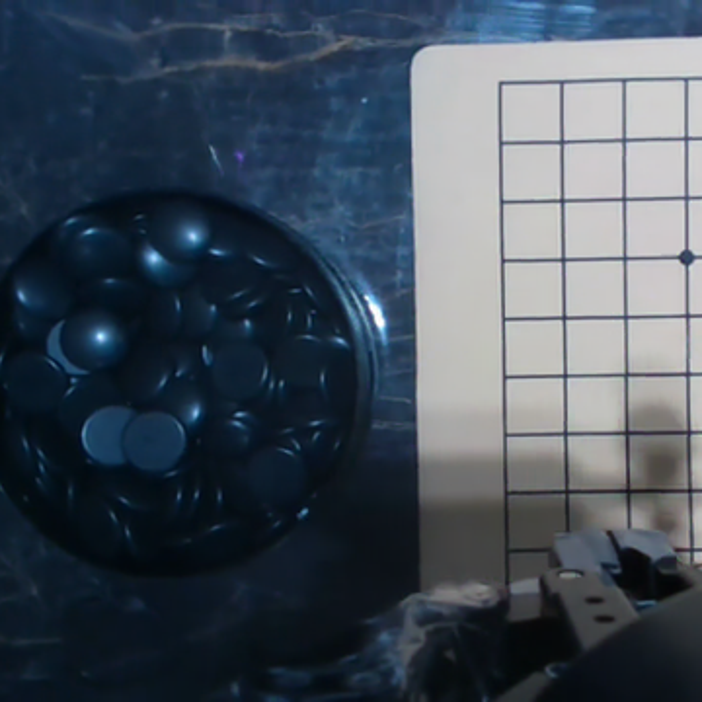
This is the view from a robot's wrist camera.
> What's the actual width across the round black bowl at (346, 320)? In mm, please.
Approx. 125 mm
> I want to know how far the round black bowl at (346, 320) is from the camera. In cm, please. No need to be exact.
Approx. 30 cm
